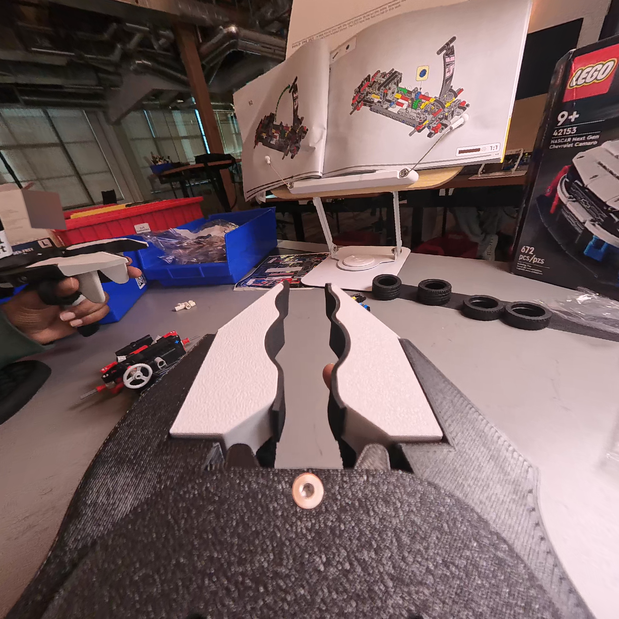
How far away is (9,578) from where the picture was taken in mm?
160

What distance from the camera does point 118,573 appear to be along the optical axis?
0.04m

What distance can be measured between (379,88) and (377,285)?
0.901ft

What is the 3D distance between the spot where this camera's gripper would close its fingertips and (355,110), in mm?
366

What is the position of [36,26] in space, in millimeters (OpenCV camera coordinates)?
(-3783, -3922, 3596)

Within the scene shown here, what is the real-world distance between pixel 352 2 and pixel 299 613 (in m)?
0.63

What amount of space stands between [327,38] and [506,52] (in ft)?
0.87

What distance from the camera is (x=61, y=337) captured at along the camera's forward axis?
0.35m

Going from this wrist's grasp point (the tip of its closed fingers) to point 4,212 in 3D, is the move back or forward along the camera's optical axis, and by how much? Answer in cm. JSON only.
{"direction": "forward", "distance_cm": 74.4}

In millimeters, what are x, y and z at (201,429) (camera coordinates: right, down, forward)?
(-27, 30, 64)

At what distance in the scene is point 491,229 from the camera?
172.8 centimetres

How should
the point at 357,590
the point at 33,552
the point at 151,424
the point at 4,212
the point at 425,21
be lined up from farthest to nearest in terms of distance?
the point at 4,212
the point at 425,21
the point at 33,552
the point at 151,424
the point at 357,590

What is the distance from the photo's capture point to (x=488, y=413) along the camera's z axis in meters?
0.21

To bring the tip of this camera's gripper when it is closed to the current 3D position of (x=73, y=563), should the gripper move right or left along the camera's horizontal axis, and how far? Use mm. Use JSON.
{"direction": "left", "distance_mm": 40}

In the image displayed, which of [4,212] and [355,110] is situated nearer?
[355,110]

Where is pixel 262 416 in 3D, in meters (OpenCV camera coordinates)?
(-0.012, 0.028, 0.068)

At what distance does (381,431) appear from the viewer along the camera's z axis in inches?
2.53

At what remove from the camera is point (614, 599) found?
0.394 ft

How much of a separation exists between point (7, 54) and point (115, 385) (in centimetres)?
645.5

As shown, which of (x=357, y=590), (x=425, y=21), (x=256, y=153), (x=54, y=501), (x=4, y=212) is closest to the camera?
(x=357, y=590)

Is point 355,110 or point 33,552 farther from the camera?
point 355,110

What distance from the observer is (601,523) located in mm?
143

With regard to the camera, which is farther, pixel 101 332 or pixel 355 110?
pixel 101 332

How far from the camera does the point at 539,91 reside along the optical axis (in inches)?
41.96

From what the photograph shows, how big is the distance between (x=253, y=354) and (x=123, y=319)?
49.5 centimetres

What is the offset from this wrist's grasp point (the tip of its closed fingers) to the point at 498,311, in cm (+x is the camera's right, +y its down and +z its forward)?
(22.2, 1.7, 15.3)

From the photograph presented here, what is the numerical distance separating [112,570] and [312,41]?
56.7 centimetres
